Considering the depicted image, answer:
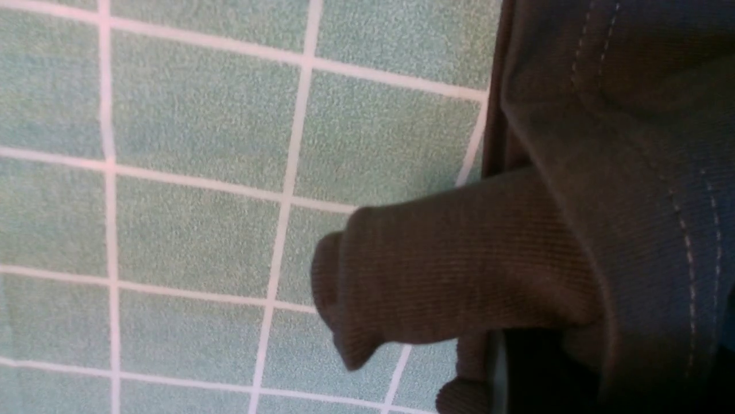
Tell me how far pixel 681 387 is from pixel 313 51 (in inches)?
4.10

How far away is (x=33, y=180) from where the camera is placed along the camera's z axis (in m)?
0.142

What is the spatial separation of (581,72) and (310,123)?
2.63 inches

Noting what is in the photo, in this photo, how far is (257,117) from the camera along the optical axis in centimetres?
13.6

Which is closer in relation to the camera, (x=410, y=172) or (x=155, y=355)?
(x=410, y=172)

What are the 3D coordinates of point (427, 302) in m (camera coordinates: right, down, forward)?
(0.010, 0.015, 0.090)

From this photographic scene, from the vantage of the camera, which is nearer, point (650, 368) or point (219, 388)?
point (650, 368)

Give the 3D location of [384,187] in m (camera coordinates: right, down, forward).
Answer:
(0.004, -0.008, 0.147)

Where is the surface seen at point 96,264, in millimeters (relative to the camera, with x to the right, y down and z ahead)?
(-82, 15, 157)

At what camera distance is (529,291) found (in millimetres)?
87

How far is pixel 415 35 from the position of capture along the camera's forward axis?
0.128m

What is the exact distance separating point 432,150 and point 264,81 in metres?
0.048

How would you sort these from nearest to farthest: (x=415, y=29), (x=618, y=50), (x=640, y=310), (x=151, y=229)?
(x=640, y=310), (x=618, y=50), (x=415, y=29), (x=151, y=229)

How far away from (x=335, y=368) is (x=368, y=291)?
0.325 feet

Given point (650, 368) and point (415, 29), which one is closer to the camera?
point (650, 368)

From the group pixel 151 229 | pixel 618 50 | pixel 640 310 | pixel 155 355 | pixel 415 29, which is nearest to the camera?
pixel 640 310

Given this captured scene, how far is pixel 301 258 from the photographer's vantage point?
0.520 ft

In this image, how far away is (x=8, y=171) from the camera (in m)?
0.141

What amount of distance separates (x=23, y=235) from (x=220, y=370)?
0.243 ft

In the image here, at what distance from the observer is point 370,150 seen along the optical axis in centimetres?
14.2

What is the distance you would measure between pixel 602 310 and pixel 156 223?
0.121 meters

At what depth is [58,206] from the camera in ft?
0.481

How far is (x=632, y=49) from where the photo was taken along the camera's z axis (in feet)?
0.347
